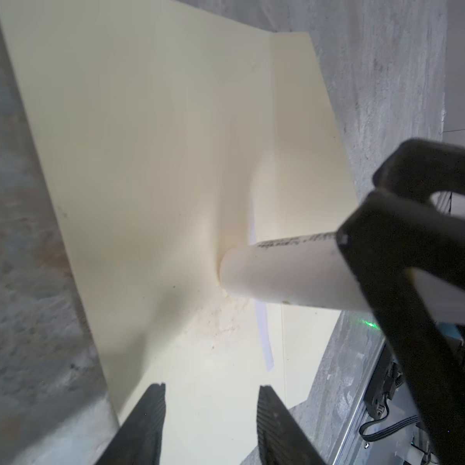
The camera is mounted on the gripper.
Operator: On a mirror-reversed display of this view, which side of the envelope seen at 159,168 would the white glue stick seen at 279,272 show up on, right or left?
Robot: left
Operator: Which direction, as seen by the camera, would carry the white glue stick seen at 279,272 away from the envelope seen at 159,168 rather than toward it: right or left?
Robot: right
